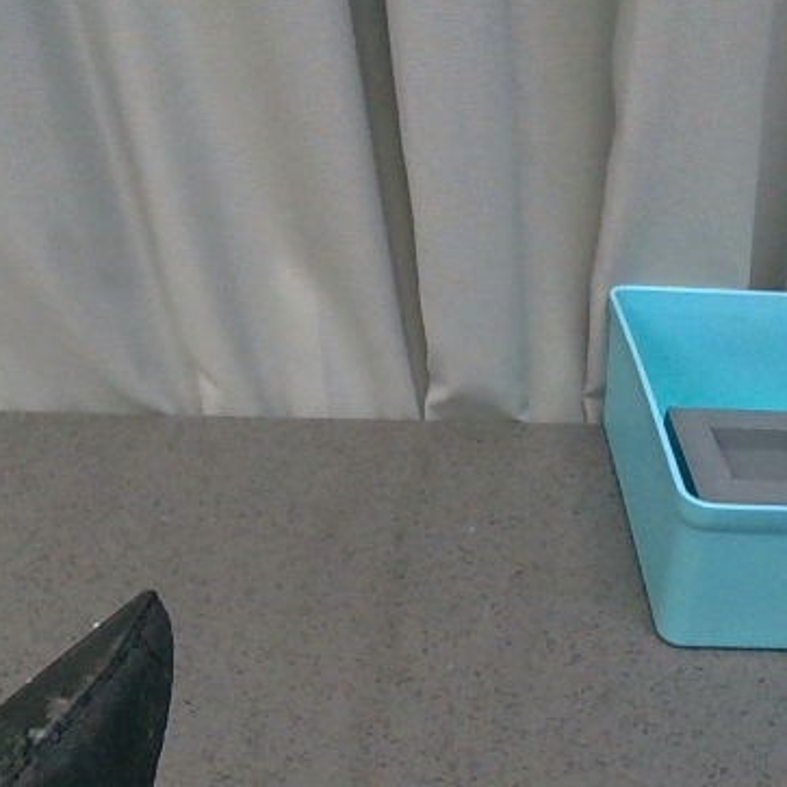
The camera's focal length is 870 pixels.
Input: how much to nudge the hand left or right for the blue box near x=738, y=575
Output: That's 13.2 cm right.
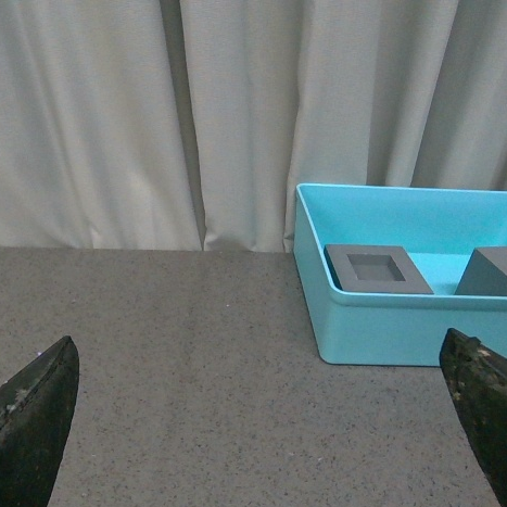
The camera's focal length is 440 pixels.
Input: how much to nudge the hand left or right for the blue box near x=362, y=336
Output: That's 13.5 cm right.
